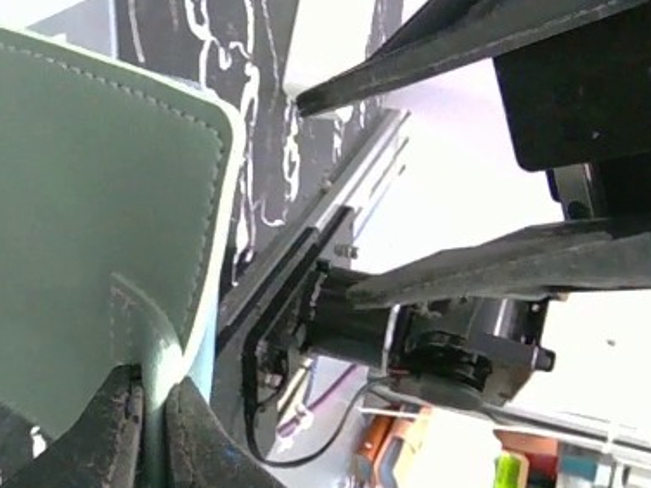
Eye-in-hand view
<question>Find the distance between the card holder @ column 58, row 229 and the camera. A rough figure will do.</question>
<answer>143 mm.</answer>
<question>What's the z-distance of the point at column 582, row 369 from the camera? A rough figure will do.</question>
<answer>469 mm.</answer>
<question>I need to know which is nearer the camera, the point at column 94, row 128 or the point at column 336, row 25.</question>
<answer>The point at column 94, row 128.</answer>
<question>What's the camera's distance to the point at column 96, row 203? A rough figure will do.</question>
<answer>134 mm.</answer>
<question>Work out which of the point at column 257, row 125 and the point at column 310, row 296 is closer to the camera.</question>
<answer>The point at column 257, row 125.</answer>
